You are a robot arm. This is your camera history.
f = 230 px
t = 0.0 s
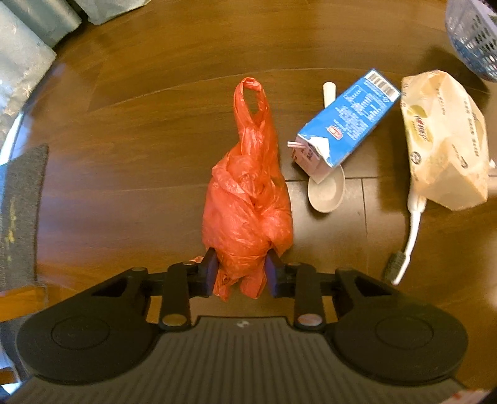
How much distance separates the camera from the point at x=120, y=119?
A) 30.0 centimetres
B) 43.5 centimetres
A
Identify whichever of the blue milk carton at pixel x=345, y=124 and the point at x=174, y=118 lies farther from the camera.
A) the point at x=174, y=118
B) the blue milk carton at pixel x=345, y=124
A
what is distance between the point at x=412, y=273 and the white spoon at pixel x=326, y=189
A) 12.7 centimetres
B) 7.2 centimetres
A
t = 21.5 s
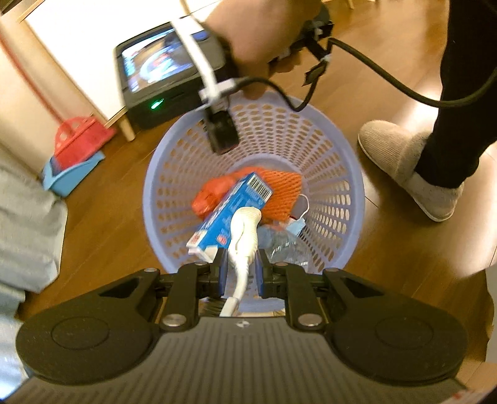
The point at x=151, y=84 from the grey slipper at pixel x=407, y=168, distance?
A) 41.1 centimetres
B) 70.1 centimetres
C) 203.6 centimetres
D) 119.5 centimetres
A
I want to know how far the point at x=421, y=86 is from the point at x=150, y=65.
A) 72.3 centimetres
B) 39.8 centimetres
A
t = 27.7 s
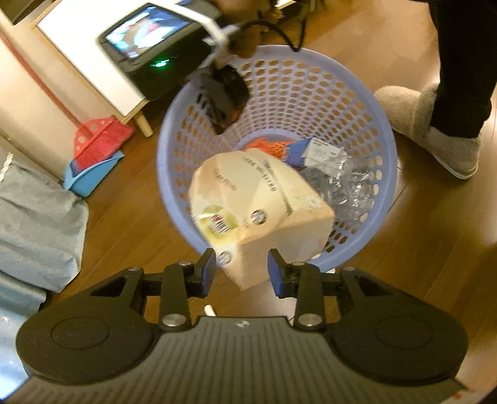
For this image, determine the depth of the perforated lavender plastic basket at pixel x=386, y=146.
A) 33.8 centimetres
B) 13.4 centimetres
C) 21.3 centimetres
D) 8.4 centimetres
C
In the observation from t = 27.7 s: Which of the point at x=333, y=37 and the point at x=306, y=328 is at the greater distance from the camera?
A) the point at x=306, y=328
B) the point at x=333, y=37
B
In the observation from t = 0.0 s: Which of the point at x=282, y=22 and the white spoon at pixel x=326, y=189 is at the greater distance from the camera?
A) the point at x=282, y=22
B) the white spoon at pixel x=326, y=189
A
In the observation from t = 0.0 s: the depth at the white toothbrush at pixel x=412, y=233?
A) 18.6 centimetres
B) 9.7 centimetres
A
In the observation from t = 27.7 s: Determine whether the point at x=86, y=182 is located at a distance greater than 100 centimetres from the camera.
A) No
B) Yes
A
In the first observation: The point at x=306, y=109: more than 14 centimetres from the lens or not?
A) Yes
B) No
A
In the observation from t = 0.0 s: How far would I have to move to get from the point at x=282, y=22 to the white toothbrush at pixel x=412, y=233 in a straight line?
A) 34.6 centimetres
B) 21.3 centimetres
A
